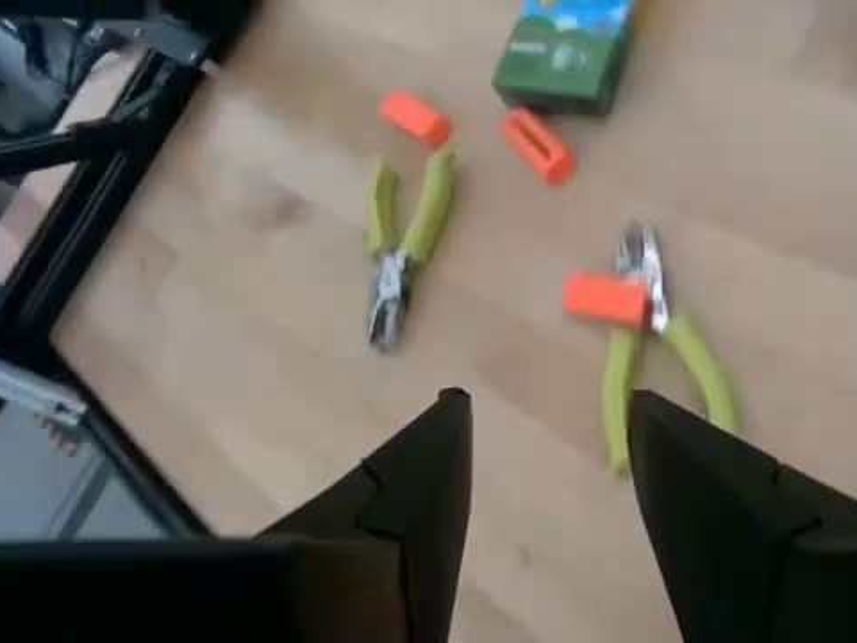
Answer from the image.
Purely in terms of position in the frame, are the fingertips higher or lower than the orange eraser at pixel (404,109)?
lower
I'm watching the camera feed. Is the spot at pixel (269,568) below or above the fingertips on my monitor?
below
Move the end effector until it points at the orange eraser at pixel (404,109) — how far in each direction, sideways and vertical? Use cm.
left: 8.1 centimeters, then up: 4.9 centimeters
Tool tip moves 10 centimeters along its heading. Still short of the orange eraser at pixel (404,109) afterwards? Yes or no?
yes
